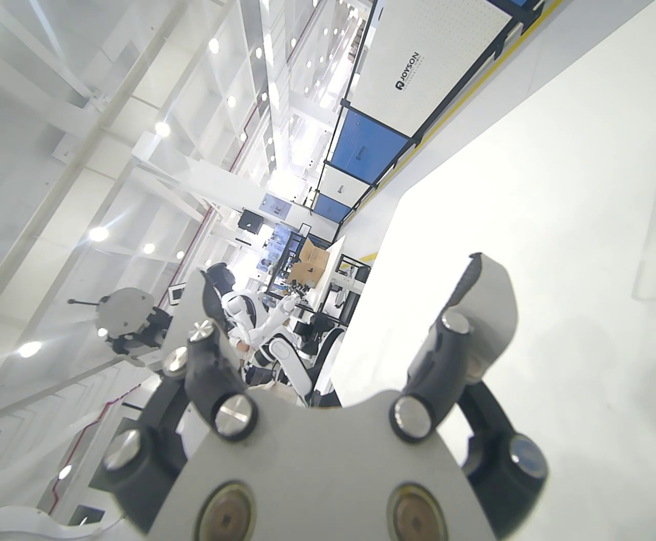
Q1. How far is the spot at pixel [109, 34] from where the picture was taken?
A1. That's 305.7 centimetres.

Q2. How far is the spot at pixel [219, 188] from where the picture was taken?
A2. That's 482.7 centimetres.

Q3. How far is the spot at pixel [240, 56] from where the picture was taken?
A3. That's 462.3 centimetres.

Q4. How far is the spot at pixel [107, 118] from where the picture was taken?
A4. That's 338.1 centimetres.

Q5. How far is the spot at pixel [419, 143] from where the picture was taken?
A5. That's 277.0 centimetres.

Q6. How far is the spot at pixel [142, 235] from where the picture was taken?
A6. That's 456.0 centimetres.

